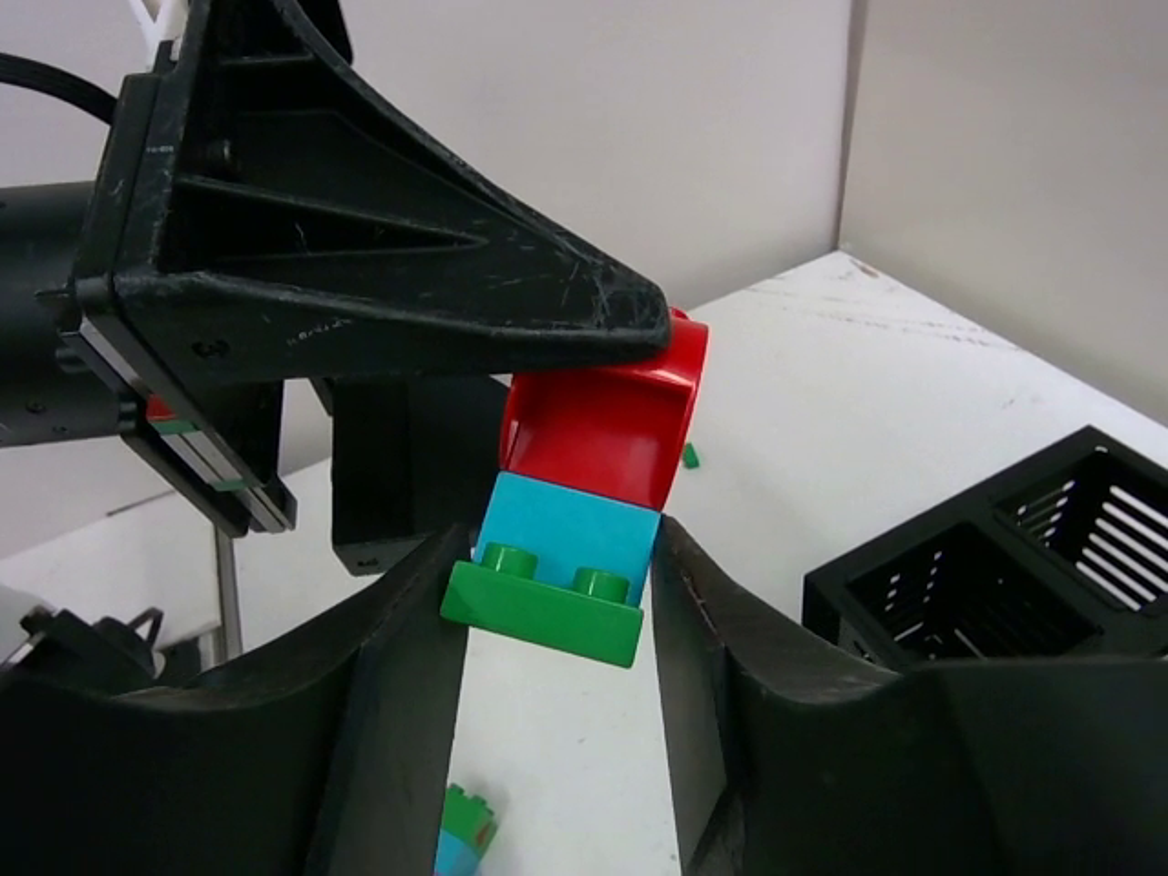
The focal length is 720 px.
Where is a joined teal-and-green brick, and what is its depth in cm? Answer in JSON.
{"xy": [586, 621], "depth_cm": 11.5}
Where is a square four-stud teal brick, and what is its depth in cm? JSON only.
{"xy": [573, 530], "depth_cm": 13.3}
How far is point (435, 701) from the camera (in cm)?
10.7
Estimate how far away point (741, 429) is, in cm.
62.9
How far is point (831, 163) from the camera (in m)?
0.799
